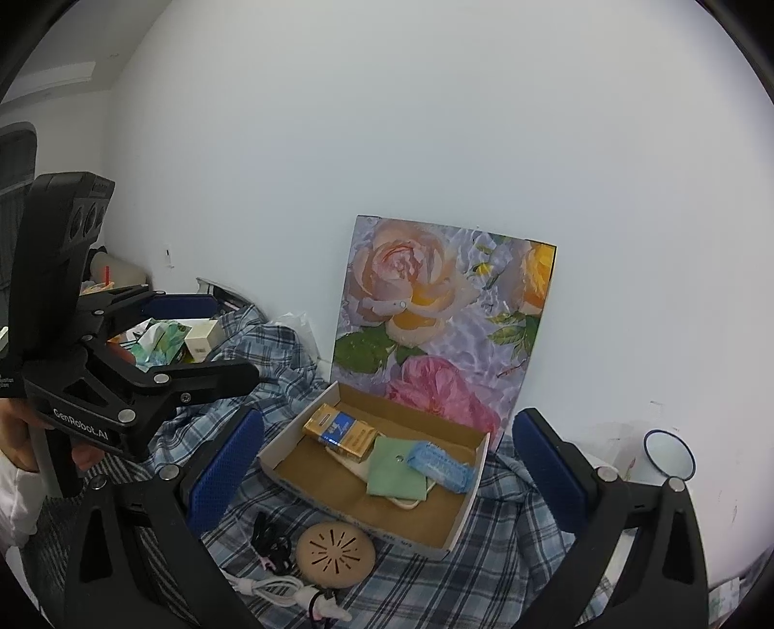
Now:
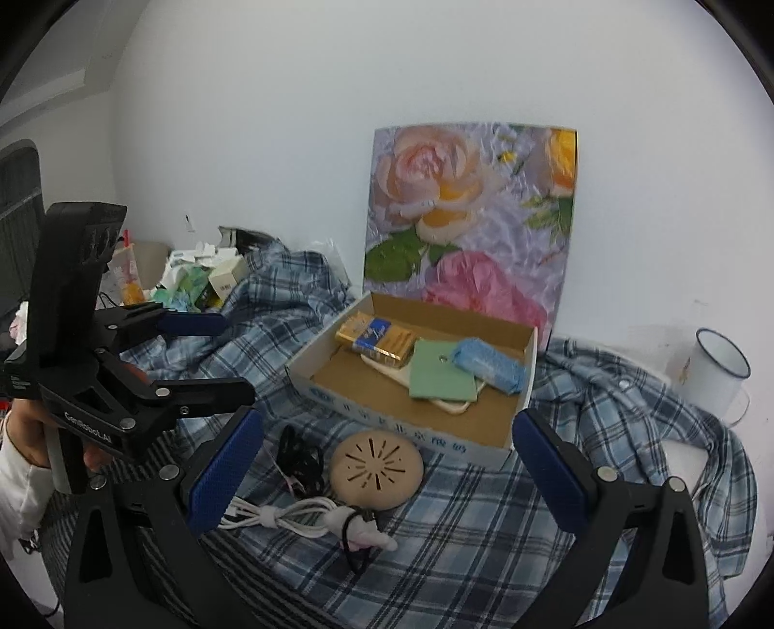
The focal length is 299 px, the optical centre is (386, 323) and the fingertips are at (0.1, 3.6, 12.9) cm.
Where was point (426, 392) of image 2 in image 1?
[382, 490]
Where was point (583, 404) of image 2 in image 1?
[522, 505]
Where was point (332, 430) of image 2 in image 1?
[298, 518]
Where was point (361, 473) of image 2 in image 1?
[322, 558]
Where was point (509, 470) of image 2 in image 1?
[448, 560]
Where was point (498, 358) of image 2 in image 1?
[449, 464]
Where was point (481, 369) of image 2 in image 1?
[432, 473]
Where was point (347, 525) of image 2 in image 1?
[314, 601]
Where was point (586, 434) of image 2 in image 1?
[521, 532]
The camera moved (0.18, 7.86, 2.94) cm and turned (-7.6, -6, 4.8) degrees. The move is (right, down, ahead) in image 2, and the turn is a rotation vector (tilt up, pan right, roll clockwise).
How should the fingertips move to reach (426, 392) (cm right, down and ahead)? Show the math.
Same point in image 1: (382, 490)
Lens distortion: too large to triangulate
Depth by eye ≈ 29.1 cm
Right of the camera ≈ 4.1 cm
Down from the camera ≈ 6.9 cm
Offset = (right, down, depth) - fingertips = (4.1, 6.9, 29.1) - (0.1, 3.6, 12.9) = (4.0, 3.3, 16.2) cm
Between the fingers? no
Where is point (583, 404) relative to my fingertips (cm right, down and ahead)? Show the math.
Same point in image 1: (522, 505)
Lens distortion: too large to triangulate
Depth by eye ≈ 25.3 cm
Right of the camera ≈ 20.5 cm
Down from the camera ≈ 8.4 cm
Offset = (right, down, depth) - fingertips = (20.5, 8.4, 25.3) - (0.1, 3.6, 12.9) = (20.4, 4.8, 12.4) cm
Between the fingers? no
